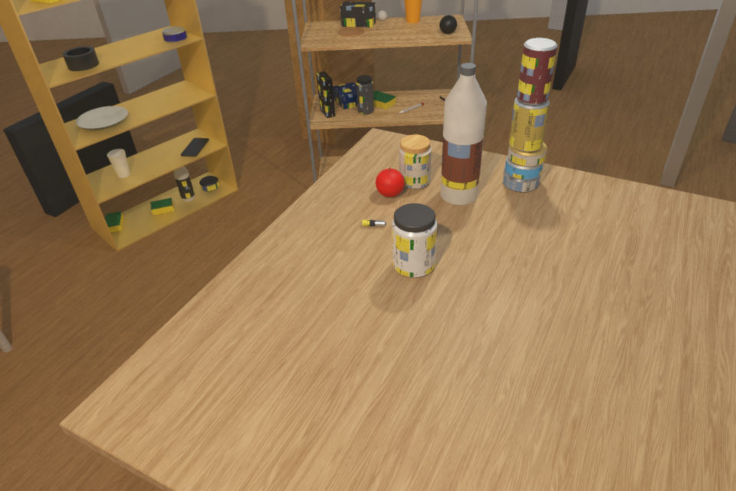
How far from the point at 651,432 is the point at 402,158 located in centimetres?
75.7

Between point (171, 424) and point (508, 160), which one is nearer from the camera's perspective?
point (171, 424)

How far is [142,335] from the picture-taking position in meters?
1.848

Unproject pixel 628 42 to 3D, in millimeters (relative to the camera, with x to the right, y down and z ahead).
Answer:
(1737, -1354, 3711)

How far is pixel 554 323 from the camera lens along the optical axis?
39.00 inches

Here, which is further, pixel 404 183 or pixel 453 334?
pixel 404 183

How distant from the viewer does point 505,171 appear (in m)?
1.323

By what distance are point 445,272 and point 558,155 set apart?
1760 mm

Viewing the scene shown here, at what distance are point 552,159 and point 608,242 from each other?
153.7 cm

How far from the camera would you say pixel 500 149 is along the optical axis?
2.689 metres

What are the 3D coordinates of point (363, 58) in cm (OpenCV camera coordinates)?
(-2.5, -93.9, 279.6)

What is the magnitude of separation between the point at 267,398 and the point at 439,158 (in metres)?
0.810

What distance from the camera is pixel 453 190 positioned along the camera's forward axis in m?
1.266

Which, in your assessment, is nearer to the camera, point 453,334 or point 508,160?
point 453,334

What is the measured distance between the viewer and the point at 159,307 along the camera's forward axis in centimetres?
194.9

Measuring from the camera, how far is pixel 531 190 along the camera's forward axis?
1309 mm

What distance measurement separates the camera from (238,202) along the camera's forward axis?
7.998 feet
